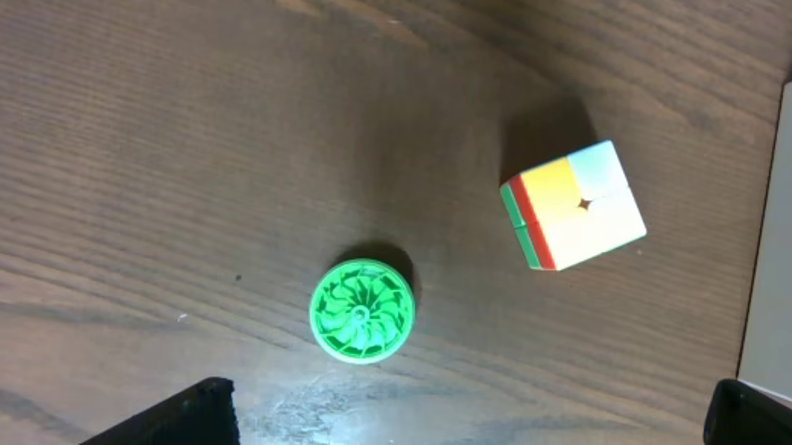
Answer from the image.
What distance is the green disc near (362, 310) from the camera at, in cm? 24.1 cm
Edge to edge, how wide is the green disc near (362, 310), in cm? 5.1 cm
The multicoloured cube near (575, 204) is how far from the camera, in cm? 23.2 cm
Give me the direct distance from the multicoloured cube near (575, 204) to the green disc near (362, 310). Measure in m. 0.114 m
